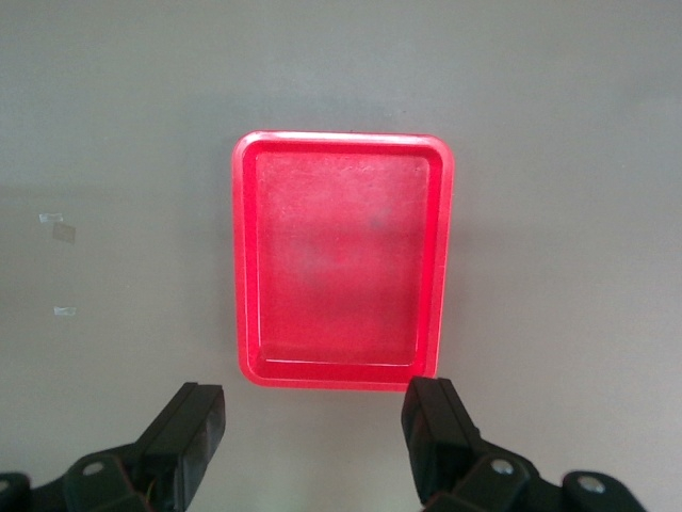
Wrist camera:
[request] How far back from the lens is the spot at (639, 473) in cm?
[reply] approx. 60.5 cm
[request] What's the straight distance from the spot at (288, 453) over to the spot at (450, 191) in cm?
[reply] approx. 44.5 cm
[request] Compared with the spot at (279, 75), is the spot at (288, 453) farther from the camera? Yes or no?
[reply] yes
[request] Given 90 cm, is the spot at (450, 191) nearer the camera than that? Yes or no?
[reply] yes
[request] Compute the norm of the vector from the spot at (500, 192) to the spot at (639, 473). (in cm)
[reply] approx. 47.5 cm
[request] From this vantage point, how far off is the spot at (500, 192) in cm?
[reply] approx. 51.9 cm
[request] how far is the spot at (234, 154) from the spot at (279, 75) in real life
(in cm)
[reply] approx. 11.0 cm
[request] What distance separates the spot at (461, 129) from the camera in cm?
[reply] approx. 50.4 cm
